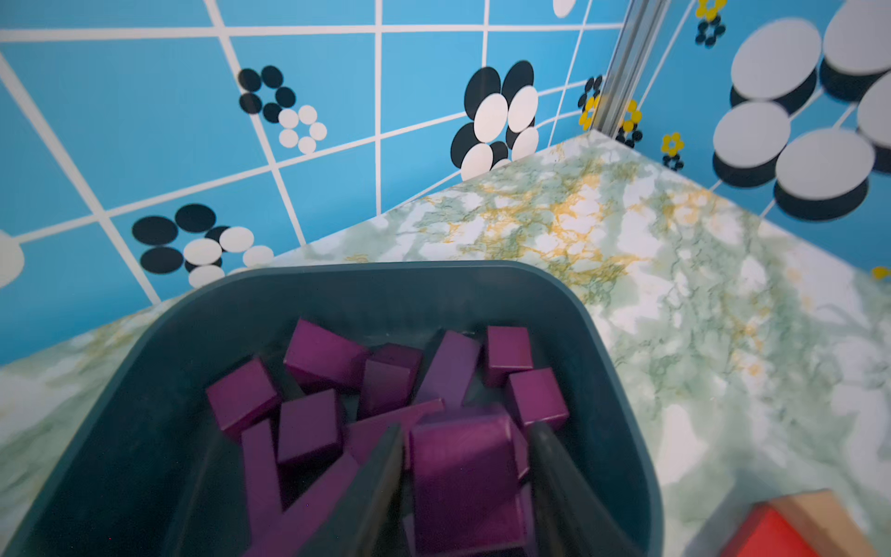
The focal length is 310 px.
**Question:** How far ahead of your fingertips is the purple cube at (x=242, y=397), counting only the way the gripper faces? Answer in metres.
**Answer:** Still 0.062 metres.

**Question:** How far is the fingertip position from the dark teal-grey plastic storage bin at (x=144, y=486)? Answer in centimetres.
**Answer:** It's 16.6 centimetres.

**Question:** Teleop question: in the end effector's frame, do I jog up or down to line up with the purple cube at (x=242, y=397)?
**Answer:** Move the gripper down.

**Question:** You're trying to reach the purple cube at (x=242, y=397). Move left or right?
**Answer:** From what I can see, left.

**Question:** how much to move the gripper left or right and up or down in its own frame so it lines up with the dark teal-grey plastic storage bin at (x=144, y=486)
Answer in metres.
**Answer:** You'd move 0.150 metres left and 0.067 metres down.

